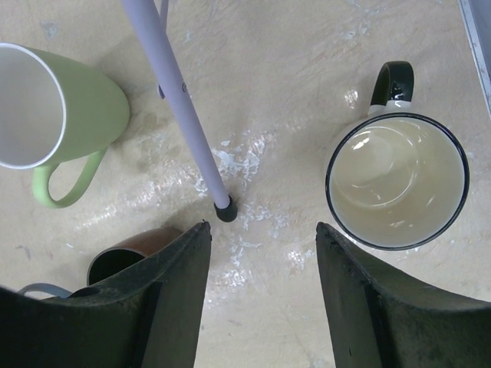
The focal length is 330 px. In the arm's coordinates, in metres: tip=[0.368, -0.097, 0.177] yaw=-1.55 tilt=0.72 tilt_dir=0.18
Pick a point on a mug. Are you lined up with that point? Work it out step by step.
Mug: at (43, 110)
Where the gripper would land, going straight down: (288, 197)
Gap right in the image ≈ -0.206 m
Gap up in the image ≈ 0.079 m
Image right, in the arm's axes = (cos(yaw), sin(yaw)) = (cos(-1.55), sin(-1.55)) = (0.021, -1.000)
Image up, in the arm's axes = (-sin(yaw), cos(yaw)) = (1.000, 0.021)
Move = gap right × image right + gap up × image up = -0.206 × (0.021, -1.000) + 0.079 × (1.000, 0.021) = (0.075, 0.208) m
Goal = tip + move = (0.368, -0.097) + (0.075, 0.208) = (0.443, 0.111) m
Distance to move = √(0.075² + 0.208²) = 0.221 m
Lined up (within 0.02 m)? 0.221 ≥ 0.02, so no
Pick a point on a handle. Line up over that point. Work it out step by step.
Handle: at (393, 86)
Where the gripper would land, going straight down: (288, 197)
Gap right in the image ≈ 0.074 m
Gap up in the image ≈ 0.084 m
Image right, in the arm's axes = (cos(yaw), sin(yaw)) = (cos(-1.55), sin(-1.55)) = (0.021, -1.000)
Image up, in the arm's axes = (-sin(yaw), cos(yaw)) = (1.000, 0.021)
Move = gap right × image right + gap up × image up = 0.074 × (0.021, -1.000) + 0.084 × (1.000, 0.021) = (0.086, -0.072) m
Goal = tip + move = (0.368, -0.097) + (0.086, -0.072) = (0.454, -0.169) m
Distance to move = √(0.086² + (-0.072)²) = 0.112 m
Lined up before the move (within 0.02 m)? 0.112 ≥ 0.02, so no
